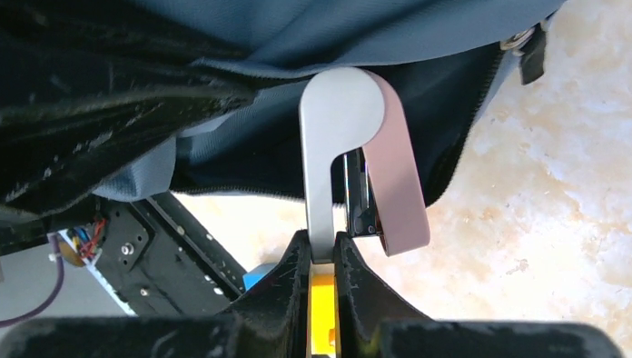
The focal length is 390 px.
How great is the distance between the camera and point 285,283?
3.53 inches

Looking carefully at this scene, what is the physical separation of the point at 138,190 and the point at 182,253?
0.296 meters

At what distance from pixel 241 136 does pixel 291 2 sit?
81 mm

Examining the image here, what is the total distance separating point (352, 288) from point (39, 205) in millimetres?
100

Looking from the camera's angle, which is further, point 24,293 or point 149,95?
point 24,293

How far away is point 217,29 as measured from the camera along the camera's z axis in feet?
0.402

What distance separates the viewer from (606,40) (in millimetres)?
257

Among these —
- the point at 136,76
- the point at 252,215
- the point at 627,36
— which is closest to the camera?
the point at 136,76

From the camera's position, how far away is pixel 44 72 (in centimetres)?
8.6

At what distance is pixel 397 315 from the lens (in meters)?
0.074

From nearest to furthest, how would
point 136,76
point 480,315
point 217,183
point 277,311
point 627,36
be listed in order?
point 277,311
point 136,76
point 217,183
point 627,36
point 480,315

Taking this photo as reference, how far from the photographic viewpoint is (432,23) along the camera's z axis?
11.0 centimetres

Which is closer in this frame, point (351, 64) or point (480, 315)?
point (351, 64)

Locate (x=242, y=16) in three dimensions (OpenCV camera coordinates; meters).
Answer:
(-0.022, -0.050, 0.123)

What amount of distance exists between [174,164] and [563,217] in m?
0.273

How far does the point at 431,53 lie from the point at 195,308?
40.8 centimetres

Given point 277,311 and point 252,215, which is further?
point 252,215

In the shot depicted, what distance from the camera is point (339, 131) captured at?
11.6 centimetres

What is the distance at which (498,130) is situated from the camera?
11.56 inches

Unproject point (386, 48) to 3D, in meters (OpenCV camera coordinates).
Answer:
(0.021, -0.038, 0.114)

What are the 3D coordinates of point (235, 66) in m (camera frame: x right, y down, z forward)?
(-0.026, -0.036, 0.128)

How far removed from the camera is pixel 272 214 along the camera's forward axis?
1.271ft

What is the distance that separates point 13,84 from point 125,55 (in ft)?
0.105
